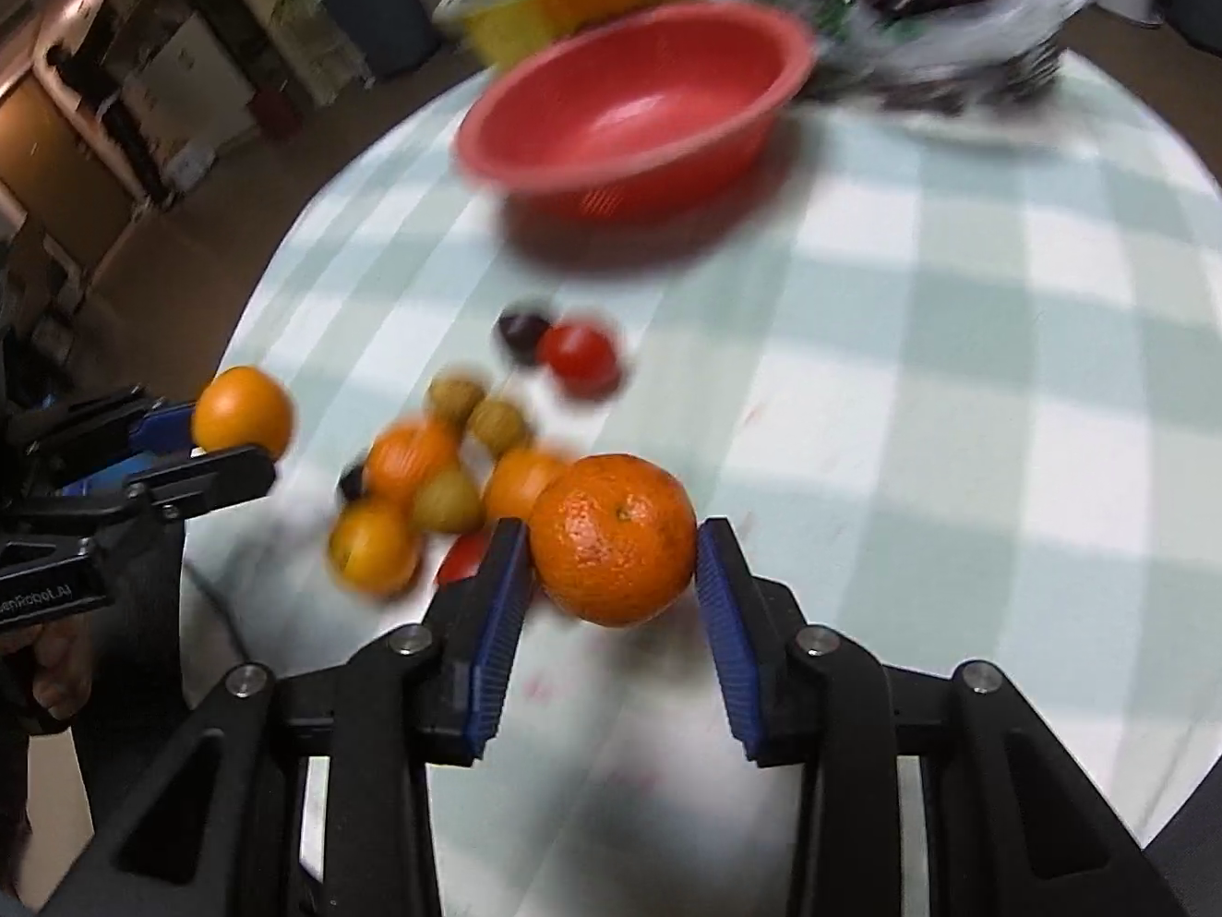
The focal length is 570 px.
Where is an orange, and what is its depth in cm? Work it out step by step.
Location: (611, 531)
Edge pixels: (612, 454), (612, 626)
Span in the image = 626 - 454 = 172 px
True span ~ 3.8 cm
Distance from the camera = focal length * true span / span in the image = 570 * 3.8 / 172 = 12.6 cm
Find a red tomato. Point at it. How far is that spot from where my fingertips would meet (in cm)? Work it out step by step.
Where the fingertips would meet: pixel (616, 547), depth ~ 12.9 cm
Red tomato: pixel (575, 352), depth ~ 21.2 cm
Ahead = object depth - fingertip depth = 21.2 - 12.9 = 8.3 cm
Right of the fingertips ~ -1.5 cm
Down from the fingertips ~ -5.1 cm
Total distance = sqrt(ahead**2 + right**2 + down**2) = sqrt(8.3**2 + (-1.5)**2 + (-5.1)**2) = 9.9 cm
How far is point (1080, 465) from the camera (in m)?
0.143
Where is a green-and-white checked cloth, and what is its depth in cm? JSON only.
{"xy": [980, 385], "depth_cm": 17.3}
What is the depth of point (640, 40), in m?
0.318
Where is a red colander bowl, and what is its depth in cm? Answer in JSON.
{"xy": [632, 118], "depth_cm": 33.5}
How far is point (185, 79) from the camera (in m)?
2.484
